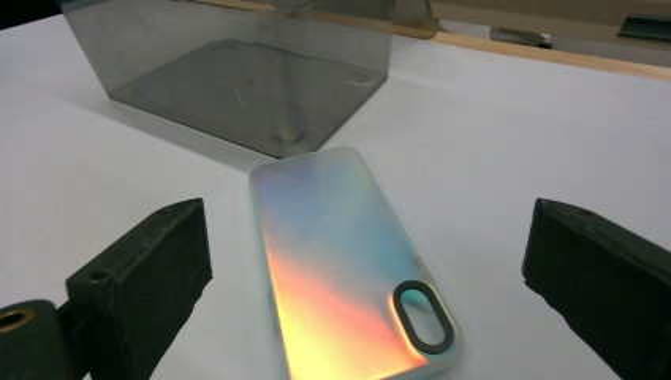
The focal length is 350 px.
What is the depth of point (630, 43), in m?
1.086
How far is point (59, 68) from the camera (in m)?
0.369
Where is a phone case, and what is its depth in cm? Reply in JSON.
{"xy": [366, 326], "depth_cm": 15.2}
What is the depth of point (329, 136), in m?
0.258
